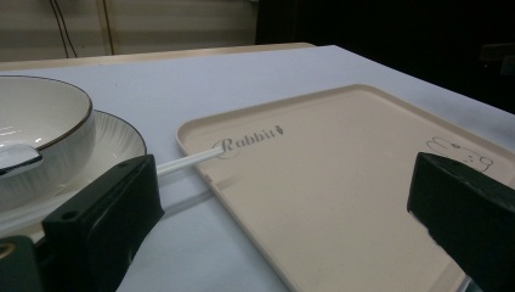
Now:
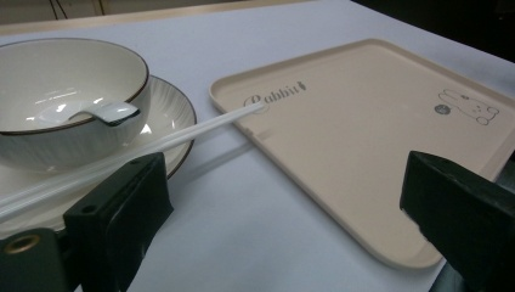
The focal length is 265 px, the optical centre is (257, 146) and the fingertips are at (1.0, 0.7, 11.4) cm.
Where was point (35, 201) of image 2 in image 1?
out of view
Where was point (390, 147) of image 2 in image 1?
[368, 199]
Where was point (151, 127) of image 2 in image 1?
[93, 167]
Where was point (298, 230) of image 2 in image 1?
out of view
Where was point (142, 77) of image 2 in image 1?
[84, 112]
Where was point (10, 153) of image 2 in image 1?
out of view
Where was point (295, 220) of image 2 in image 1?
[244, 289]
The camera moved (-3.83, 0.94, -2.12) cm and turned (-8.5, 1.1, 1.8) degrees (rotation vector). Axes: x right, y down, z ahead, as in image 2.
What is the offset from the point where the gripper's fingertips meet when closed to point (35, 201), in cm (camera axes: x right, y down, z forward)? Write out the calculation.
Same point in image 1: out of view, so can't triangulate
Depth ≈ 15.1 cm
Right of the camera ≈ -12.8 cm
Down from the camera ≈ 3.2 cm
Offset = (right, down, depth) − fingertips = (-12.8, 3.2, 15.1) − (1.0, 0.7, 11.4) = (-13.8, 2.5, 3.7) cm
Is that point where the fingertips would close? no
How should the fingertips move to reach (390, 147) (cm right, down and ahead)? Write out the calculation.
Same point in image 1: (368, 199)
Lens distortion: small
Without the rotation = (368, 199) rotated by (8.5, -1.1, -1.8) degrees = (361, 155)
Disparity in x = 361 − 390 = -29 px
Pixels from centre = 361 − 257 = 104 px
Depth = (focal length × move right − pixels from centre × move ahead) / disparity = (265 × (-3.83) − 104 × (-2.12)) / (-29) = (-1014.95 − (-220.48)) / (-29) = -794.47 / (-29) = 27.4 cm
Right of the camera = (x − centre x) × depth / focal length = (390 − 257) × 27.4 / 265 = 13.8 cm
Down from the camera = (y − centre y) × depth / focal length = (147 − 146) × 27.4 / 265 = 0.1 cm
Offset = (right, down, depth) − fingertips = (13.8, 0.1, 27.4) − (1.0, 0.7, 11.4) = (12.8, -0.6, 16.0) cm
Is that point where the fingertips would close? no
